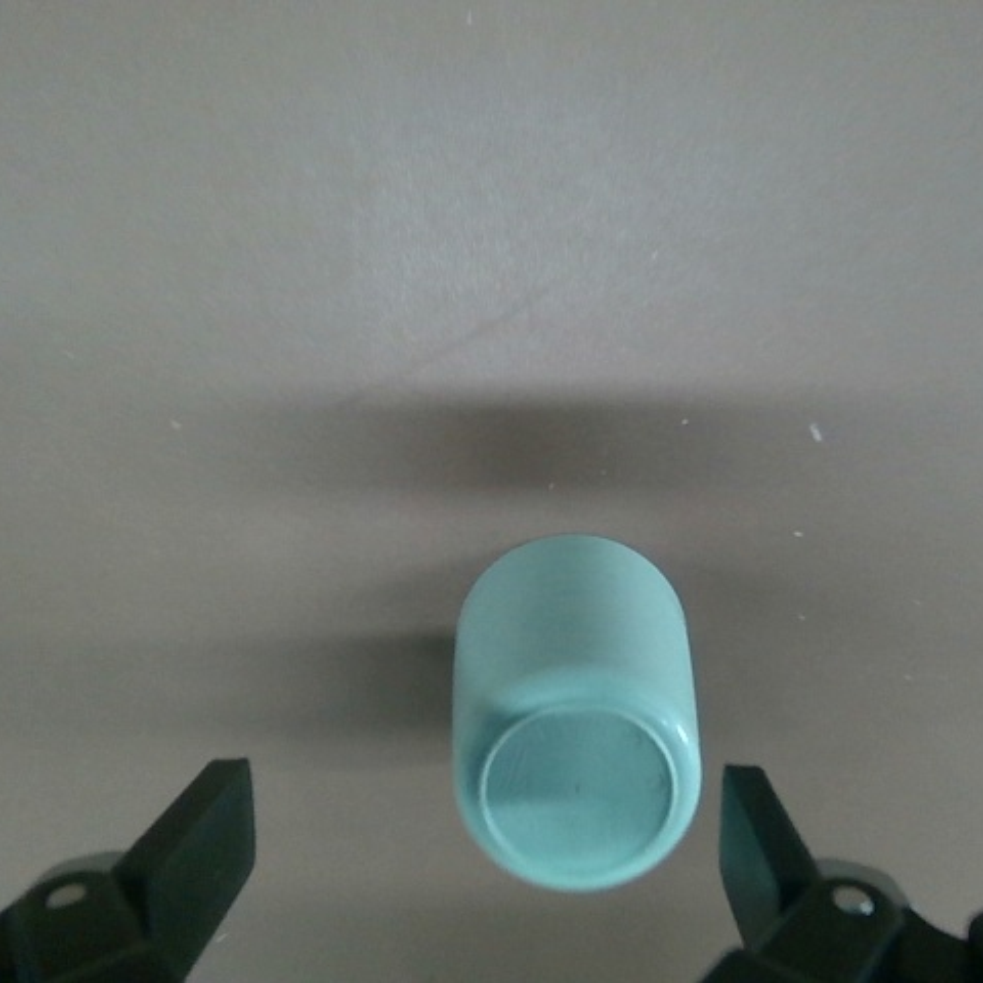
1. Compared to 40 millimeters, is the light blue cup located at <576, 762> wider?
yes
